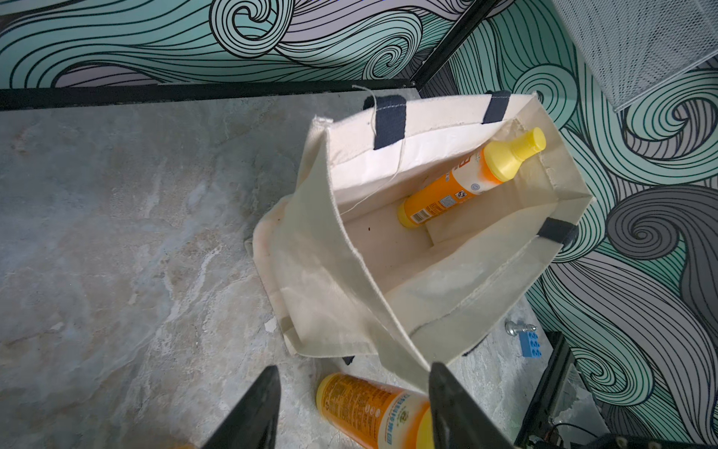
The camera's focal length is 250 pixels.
Depth aside, aligning with the bottle located at (492, 165) needs a move of 7.0 in right and 0.4 in up.
In the gripper's forward direction, the gap from the tips to the bottle located at (492, 165) measures 10.2 in.
